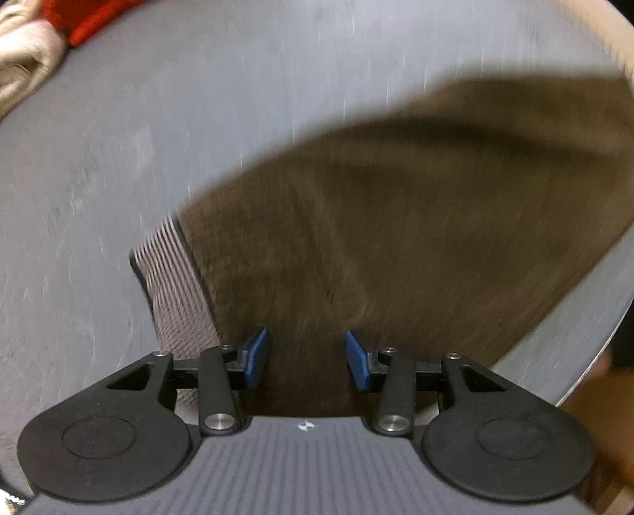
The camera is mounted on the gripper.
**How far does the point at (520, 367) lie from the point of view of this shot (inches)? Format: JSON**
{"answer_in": 7.2}

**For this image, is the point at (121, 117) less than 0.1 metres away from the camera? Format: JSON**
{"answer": false}

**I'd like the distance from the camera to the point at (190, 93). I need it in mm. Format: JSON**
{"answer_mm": 283}

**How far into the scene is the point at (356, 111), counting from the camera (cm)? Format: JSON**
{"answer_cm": 25.9}

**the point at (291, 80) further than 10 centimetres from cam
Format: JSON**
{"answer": true}

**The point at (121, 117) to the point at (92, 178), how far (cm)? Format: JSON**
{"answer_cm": 9.3}

